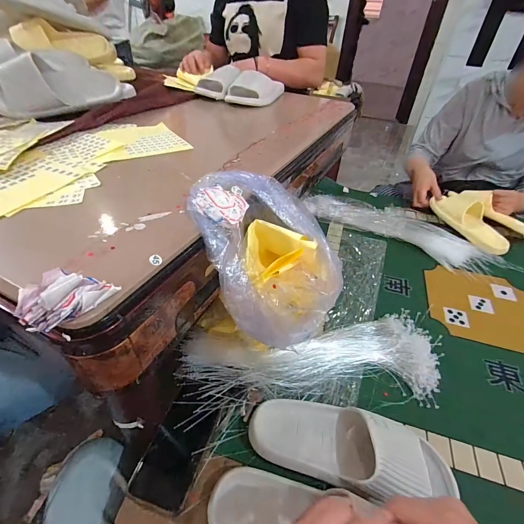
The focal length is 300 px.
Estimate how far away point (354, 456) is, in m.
0.353
